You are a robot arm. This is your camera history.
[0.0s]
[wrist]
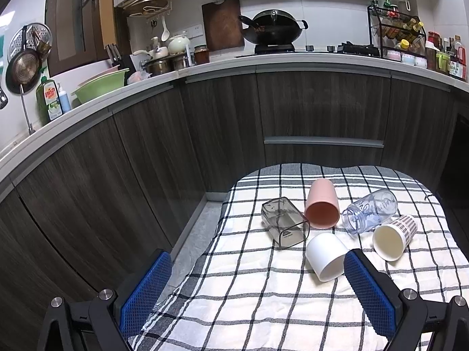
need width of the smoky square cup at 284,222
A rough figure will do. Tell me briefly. About 71 millimetres.
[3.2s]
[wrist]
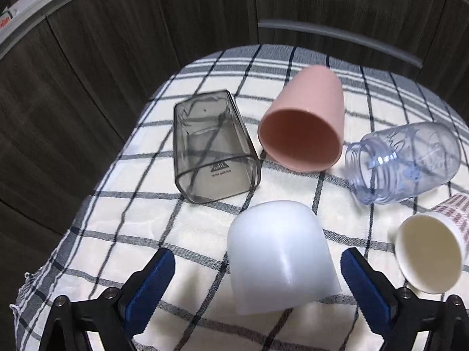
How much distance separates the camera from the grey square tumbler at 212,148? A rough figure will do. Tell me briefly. Maybe 146 millimetres.
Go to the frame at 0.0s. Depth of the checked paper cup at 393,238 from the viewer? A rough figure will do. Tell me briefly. 305 millimetres.
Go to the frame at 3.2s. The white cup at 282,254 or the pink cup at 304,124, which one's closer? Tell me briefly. Pretty sure it's the white cup.
